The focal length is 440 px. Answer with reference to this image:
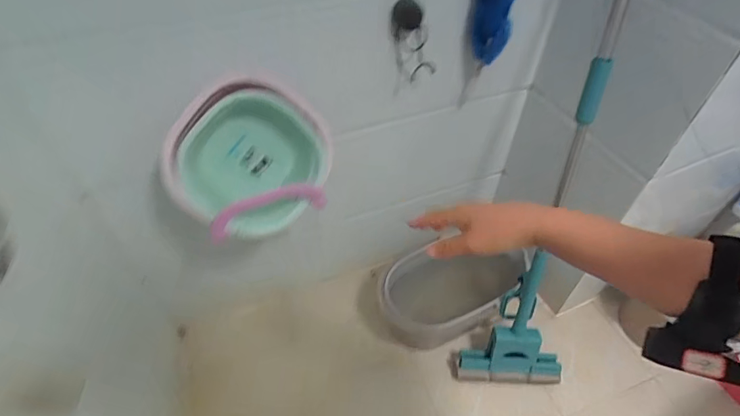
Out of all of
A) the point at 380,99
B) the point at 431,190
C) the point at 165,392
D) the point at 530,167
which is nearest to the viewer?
the point at 380,99

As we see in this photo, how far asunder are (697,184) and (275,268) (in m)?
1.111

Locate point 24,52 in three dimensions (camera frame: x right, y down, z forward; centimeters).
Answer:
(-56.2, -25.4, 70.8)

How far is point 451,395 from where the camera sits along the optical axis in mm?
1115

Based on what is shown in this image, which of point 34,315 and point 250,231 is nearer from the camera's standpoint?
point 250,231

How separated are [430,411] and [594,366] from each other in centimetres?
46.2

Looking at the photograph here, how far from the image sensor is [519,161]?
1316 mm

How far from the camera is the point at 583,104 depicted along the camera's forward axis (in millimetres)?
848

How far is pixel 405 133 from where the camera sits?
1.048 m

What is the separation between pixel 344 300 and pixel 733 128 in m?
0.961

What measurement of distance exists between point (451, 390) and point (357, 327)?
28.7 cm

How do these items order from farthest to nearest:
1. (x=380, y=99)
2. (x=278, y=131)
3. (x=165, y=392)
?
(x=165, y=392)
(x=380, y=99)
(x=278, y=131)

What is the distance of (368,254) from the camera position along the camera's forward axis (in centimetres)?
129.7

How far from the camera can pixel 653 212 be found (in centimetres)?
119.1

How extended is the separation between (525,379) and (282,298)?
2.165 ft

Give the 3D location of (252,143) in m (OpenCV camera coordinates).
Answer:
(-0.224, -0.124, 0.832)

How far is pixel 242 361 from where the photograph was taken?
105.8cm

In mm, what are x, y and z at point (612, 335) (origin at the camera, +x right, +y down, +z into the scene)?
(670, 354, 1205)

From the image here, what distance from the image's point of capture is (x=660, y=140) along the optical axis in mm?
1074

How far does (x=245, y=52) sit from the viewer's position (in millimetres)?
923

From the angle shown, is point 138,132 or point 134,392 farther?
point 134,392

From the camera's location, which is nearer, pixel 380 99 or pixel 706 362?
pixel 706 362

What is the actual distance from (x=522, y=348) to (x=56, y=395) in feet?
3.533
